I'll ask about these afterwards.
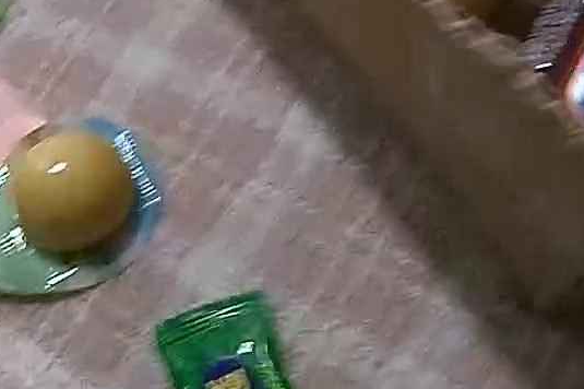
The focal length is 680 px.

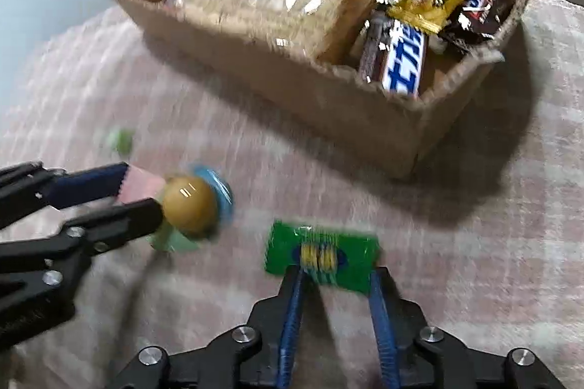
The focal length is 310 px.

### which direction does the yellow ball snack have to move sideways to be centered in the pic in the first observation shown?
right

